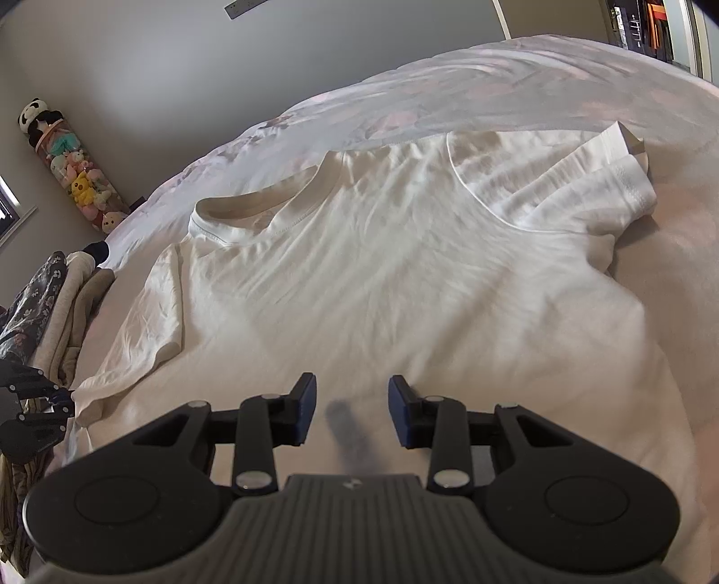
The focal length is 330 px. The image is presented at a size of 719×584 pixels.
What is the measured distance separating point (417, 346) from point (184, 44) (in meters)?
1.901

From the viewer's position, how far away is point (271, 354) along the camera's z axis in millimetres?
215

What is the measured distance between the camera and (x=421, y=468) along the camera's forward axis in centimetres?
13.1

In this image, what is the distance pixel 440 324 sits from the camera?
0.585 feet

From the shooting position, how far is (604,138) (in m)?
0.173

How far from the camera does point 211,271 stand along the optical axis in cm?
32.4

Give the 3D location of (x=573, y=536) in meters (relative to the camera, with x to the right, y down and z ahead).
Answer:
(0.036, 0.038, 0.036)

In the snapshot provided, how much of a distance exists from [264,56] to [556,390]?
1784 millimetres

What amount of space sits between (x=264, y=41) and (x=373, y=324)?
170.8 centimetres

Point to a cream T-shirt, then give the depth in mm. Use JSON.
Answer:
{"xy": [405, 270], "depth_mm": 215}

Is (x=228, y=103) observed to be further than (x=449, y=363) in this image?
Yes

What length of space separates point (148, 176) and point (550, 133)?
83.32 inches

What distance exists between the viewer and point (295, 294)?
0.805ft

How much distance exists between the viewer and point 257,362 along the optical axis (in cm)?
21.6

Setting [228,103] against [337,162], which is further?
[228,103]

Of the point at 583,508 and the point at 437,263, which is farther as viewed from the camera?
the point at 437,263

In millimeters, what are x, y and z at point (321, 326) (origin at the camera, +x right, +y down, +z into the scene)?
(-20, 14, 214)

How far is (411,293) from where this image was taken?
20.1cm
